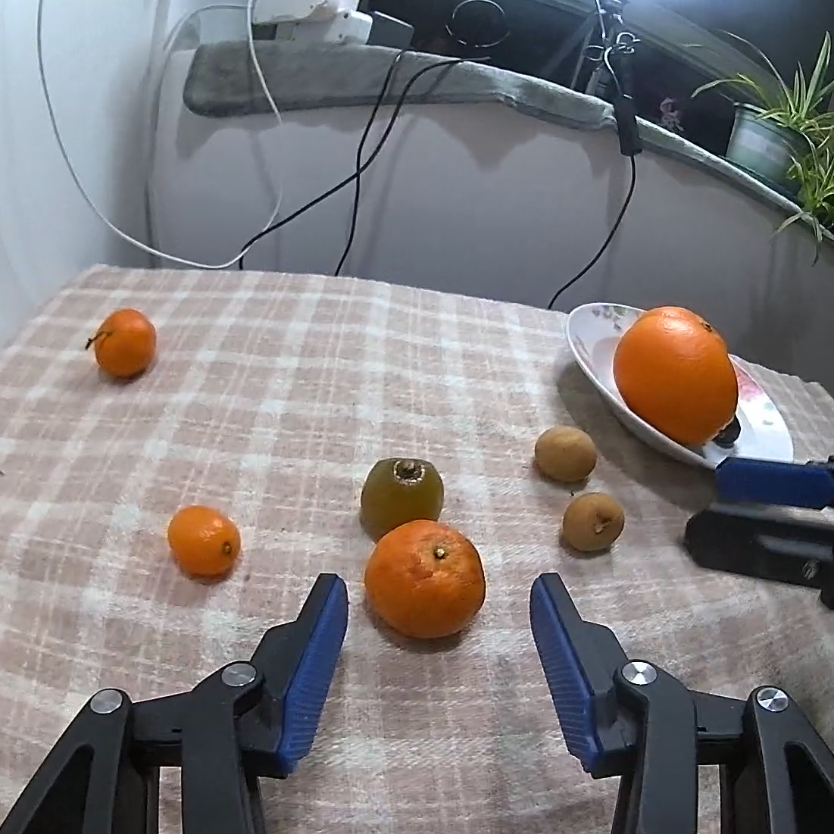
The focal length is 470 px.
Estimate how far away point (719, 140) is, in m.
0.88
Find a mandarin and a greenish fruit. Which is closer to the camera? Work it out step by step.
Mandarin: at (425, 579), depth ~ 13.5 cm
Greenish fruit: at (402, 495), depth ~ 16.7 cm
Comparison: 13.5 < 16.7
Closer to the camera: mandarin
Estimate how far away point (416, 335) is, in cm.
29.0
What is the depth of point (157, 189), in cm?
37.2
